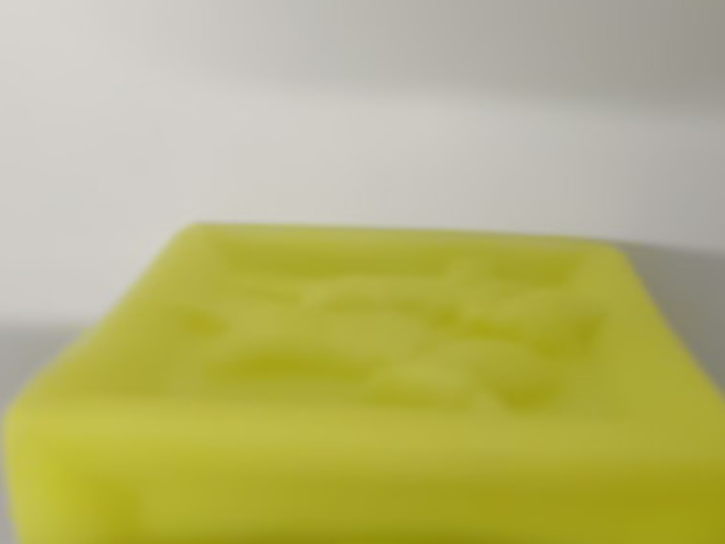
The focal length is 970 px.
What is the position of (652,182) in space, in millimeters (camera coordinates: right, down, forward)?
(34, -10, 112)

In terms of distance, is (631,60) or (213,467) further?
(631,60)

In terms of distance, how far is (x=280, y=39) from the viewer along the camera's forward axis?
0.110m

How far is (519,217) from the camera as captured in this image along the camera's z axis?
11.4 centimetres

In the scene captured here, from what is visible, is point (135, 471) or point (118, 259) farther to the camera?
point (118, 259)

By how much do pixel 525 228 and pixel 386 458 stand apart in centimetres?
5.0

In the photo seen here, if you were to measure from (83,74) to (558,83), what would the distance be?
54 mm

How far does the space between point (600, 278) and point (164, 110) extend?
5.3 cm

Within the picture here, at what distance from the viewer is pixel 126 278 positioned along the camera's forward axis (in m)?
0.119

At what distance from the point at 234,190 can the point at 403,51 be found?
0.084 feet

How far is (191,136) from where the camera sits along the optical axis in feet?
0.373

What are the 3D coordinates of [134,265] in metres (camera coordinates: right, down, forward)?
(-0.027, -0.001, 0.119)

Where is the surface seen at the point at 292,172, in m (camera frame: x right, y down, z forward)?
(-0.008, -0.012, 0.114)

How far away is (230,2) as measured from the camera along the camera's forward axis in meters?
0.109

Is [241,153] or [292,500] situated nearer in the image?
[292,500]

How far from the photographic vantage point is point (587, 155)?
0.366ft

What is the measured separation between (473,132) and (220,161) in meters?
0.030

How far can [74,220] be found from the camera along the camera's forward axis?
0.117 m

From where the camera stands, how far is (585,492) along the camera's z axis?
71 mm

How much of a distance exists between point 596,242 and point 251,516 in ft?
0.188

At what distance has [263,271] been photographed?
9.7cm
